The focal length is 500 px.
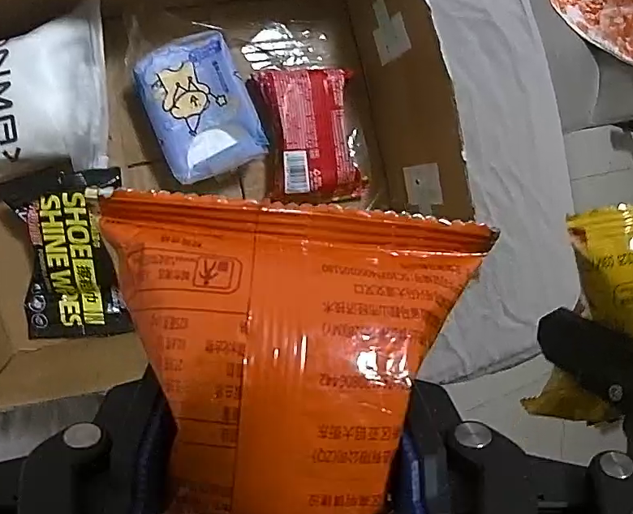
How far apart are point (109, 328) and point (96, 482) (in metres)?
0.30

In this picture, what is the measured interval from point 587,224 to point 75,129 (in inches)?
11.55

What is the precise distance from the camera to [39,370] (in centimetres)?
28.4

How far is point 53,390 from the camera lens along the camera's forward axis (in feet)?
0.81

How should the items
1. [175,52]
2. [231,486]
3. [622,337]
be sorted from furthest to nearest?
1. [175,52]
2. [622,337]
3. [231,486]

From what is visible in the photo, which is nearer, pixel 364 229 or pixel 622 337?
pixel 364 229

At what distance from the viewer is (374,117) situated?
1.337 feet

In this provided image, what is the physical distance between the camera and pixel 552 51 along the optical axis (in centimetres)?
87.3

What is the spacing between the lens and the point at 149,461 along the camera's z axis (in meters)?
0.07

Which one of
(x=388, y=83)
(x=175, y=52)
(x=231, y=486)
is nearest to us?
(x=231, y=486)

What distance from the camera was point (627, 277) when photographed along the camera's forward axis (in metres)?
0.12

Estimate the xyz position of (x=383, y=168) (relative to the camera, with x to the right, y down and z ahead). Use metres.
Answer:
(0.057, -0.074, 0.414)

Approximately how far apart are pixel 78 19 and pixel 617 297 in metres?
0.34

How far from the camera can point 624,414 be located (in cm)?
11.5

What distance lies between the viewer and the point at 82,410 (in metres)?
0.35

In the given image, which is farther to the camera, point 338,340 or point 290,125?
point 290,125

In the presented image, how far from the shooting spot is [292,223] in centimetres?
9.0

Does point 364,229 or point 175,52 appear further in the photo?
point 175,52

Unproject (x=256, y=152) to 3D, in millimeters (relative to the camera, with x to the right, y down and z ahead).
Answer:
(-42, -74, 348)

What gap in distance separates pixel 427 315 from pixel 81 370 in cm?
25.5

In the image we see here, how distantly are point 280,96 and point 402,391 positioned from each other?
12.02 inches

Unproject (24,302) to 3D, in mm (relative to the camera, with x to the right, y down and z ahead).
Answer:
(-211, 38, 318)

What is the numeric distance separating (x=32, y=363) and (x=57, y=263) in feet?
0.24
